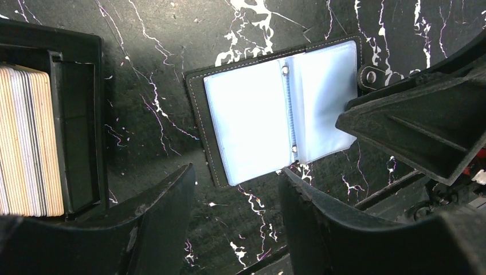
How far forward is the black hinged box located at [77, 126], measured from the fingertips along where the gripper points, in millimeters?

~13 millimeters

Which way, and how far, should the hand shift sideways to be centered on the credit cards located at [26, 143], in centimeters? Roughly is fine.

Left by 11 centimeters

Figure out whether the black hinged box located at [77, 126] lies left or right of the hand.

Left

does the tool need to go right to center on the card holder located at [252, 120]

Yes

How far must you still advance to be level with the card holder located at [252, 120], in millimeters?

~60 millimeters

